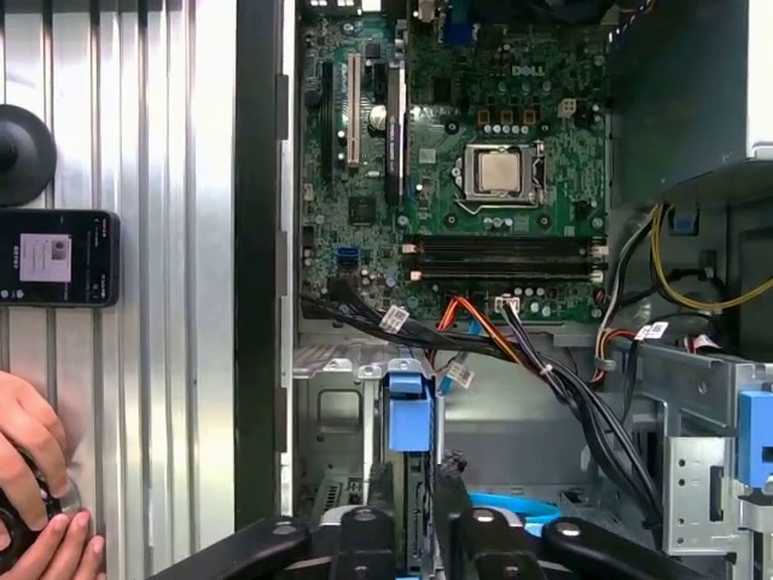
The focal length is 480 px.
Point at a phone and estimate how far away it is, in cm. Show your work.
Location: (60, 254)
Edges: (60, 210), (60, 306)
Size in the image = 306 - 210 = 96 px
Physical size ~ 7.8 cm
Depth = focal length * physical size / size in the image = 480 * 7.8 / 96 = 39.0 cm
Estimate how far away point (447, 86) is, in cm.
38.2
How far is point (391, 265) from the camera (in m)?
0.382
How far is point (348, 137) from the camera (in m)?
0.368
